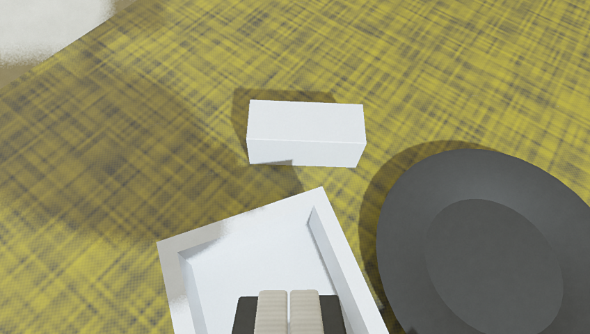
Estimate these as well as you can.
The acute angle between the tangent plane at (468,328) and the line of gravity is 63 deg.
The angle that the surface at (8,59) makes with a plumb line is 0 deg.
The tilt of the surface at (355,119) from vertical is 90 deg.
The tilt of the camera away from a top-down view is 27 deg.
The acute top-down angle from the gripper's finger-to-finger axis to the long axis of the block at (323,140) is 2 deg.
